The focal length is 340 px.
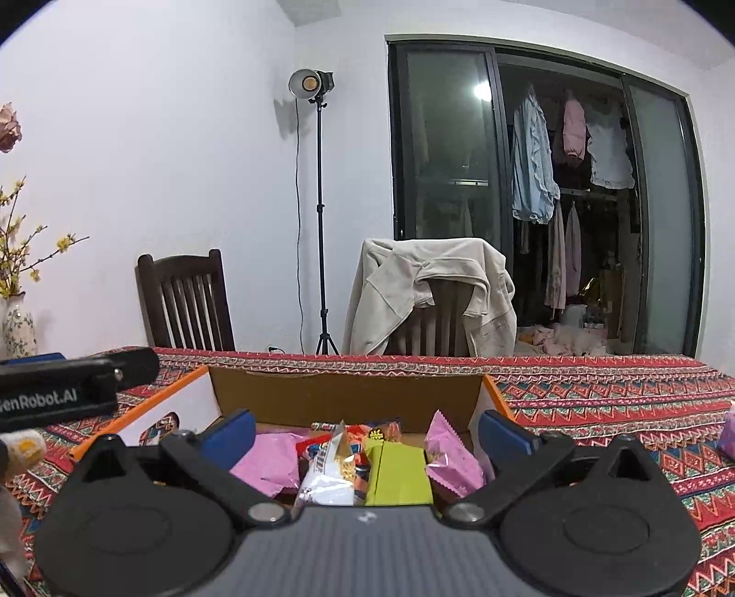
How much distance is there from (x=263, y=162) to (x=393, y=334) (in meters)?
1.02

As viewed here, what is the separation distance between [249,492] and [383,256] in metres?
1.09

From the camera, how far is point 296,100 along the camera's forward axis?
156.0cm

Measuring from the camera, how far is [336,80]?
1566mm

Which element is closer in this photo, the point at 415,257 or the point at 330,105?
the point at 415,257

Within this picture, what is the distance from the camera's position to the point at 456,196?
1837 millimetres

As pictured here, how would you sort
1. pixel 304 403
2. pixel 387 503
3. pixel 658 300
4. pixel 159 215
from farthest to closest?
pixel 658 300
pixel 159 215
pixel 304 403
pixel 387 503

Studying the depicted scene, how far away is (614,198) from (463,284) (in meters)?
2.99

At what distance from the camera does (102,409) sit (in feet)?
0.32

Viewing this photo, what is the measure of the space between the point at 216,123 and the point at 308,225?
30.41 inches

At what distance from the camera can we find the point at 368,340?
111.1cm

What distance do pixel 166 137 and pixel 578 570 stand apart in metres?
1.20

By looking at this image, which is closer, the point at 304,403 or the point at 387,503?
the point at 387,503

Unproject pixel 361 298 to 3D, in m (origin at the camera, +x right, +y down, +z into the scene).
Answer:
(-0.024, -0.111, 1.137)

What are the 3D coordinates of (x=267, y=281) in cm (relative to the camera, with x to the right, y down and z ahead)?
(-46.5, -23.2, 152.0)

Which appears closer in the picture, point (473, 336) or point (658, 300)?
point (473, 336)

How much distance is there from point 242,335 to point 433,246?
0.82 metres

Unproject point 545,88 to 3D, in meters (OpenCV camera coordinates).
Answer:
(1.368, -1.890, 1.877)

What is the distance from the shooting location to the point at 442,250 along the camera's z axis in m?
1.08

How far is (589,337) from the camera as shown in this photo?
2.88 m

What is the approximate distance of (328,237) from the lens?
1.75 metres

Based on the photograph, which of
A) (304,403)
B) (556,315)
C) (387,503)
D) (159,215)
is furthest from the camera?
(556,315)

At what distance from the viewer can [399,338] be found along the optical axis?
3.846 ft
